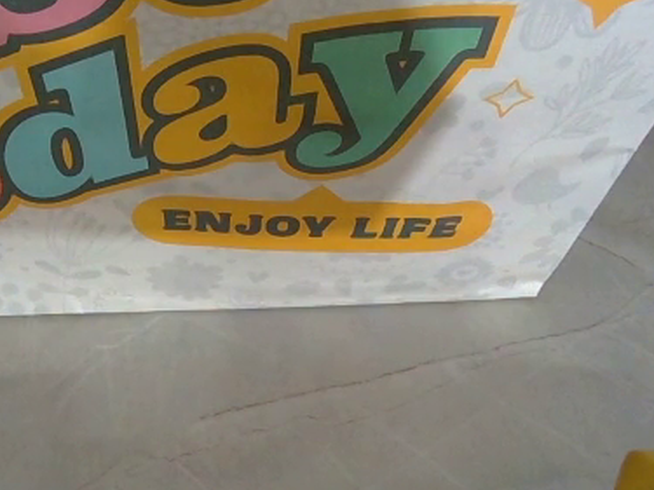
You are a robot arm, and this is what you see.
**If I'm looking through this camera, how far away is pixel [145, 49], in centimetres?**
9.8 centimetres.

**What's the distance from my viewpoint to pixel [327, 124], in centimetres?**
11.5 centimetres.

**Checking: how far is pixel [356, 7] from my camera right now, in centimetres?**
9.7 centimetres.

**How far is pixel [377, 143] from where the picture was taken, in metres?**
0.120 metres.

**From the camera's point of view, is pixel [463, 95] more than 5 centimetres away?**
Yes.

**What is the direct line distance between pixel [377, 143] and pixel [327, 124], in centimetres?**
1.1 centimetres.

